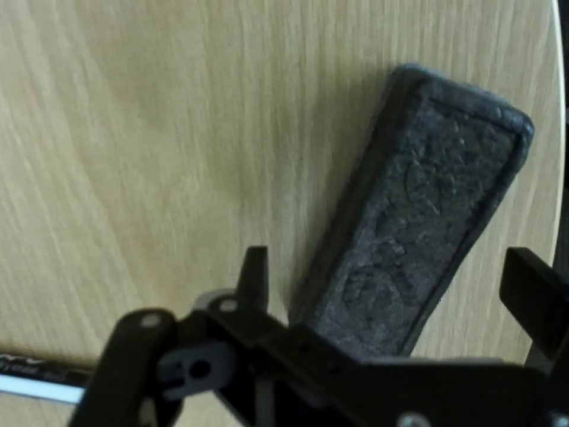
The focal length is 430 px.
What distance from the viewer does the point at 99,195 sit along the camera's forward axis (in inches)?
7.43

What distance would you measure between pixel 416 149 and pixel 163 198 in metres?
0.107

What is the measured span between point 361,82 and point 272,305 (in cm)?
11.0

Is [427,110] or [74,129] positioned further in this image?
[74,129]

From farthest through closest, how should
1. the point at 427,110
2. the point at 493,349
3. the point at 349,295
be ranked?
the point at 493,349 > the point at 349,295 > the point at 427,110

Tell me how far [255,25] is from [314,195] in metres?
0.070

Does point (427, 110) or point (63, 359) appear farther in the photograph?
point (63, 359)

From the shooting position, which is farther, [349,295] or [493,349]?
[493,349]

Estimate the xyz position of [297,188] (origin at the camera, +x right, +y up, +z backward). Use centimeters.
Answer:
(0.6, 1.0, -18.4)

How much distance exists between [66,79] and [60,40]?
14mm

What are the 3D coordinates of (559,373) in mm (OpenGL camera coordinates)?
(52, -30, -80)

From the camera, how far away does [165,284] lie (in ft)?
0.676

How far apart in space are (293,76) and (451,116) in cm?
6.0

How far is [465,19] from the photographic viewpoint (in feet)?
0.504

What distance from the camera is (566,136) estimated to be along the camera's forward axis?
2.329 feet

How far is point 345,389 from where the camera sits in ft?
0.256

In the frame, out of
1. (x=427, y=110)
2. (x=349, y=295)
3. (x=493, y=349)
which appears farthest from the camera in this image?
(x=493, y=349)

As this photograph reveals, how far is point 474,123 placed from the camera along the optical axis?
0.142 metres

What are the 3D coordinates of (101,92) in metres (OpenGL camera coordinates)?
(-0.070, 0.047, -0.171)

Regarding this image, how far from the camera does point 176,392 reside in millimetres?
113

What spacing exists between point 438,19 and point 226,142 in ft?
0.300

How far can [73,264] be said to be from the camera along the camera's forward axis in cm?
20.3

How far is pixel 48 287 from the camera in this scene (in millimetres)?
209
